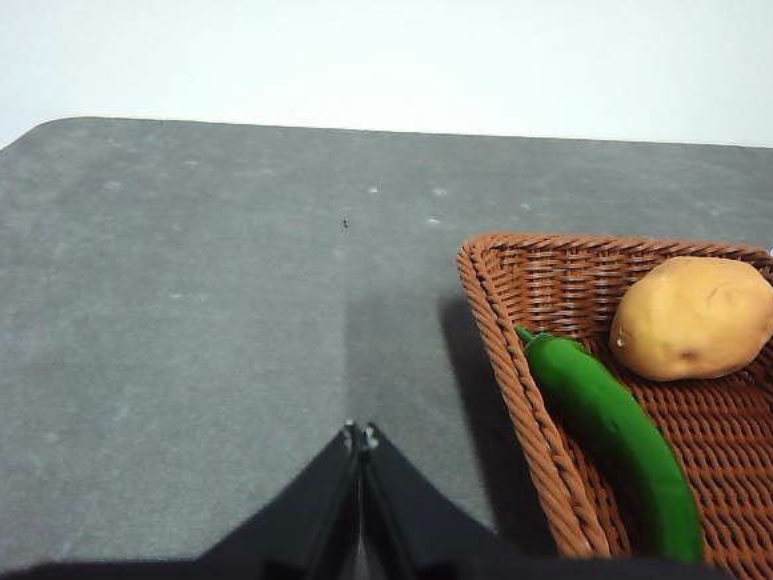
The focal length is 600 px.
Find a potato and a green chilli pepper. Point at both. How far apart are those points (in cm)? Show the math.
Potato: at (693, 319), depth: about 29.4 cm
Green chilli pepper: at (617, 432), depth: about 25.5 cm
Gap in the image plane: about 7.1 cm
Depth gap = 29.4 - 25.5 = 3.9 cm
Distance = sqrt(gap in the image plane^2 + depth gap^2) = sqrt(7.1^2 + 3.9^2) = 8.1 cm
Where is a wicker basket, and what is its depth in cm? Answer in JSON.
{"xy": [511, 335], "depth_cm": 27.1}
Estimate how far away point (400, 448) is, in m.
0.29
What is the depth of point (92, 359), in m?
0.34
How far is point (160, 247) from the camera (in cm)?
44.9
